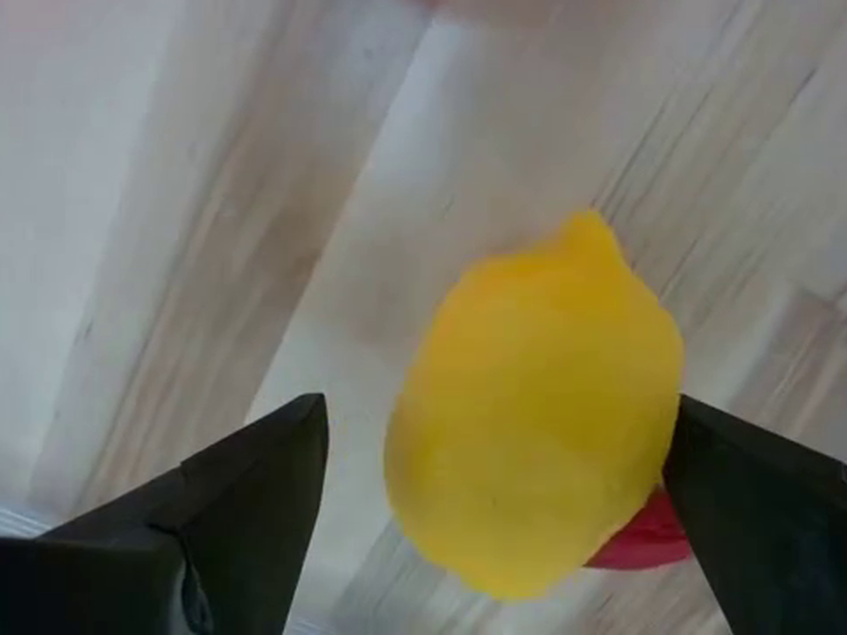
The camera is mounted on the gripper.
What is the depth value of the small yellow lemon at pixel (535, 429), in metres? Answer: Estimated at 0.09 metres.
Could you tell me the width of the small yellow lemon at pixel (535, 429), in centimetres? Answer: Probably around 6 centimetres.
